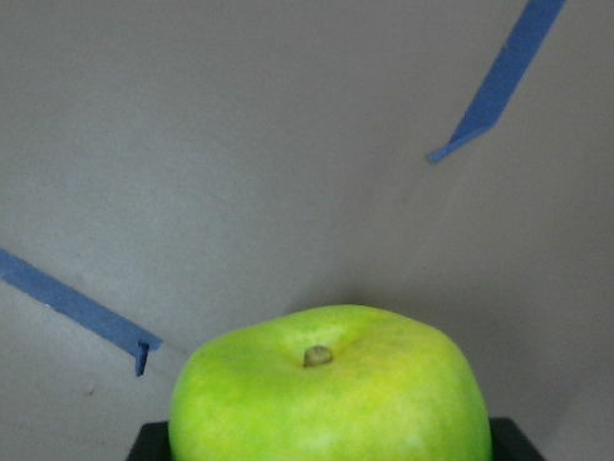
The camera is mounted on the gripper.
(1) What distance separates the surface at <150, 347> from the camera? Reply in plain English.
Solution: About 198 mm.
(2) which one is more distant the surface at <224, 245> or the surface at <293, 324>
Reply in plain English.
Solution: The surface at <224, 245> is deeper.
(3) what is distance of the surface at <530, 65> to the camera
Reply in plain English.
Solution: Roughly 183 mm.
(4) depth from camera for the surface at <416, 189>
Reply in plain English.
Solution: About 188 mm.
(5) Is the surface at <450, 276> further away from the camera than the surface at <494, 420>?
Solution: Yes
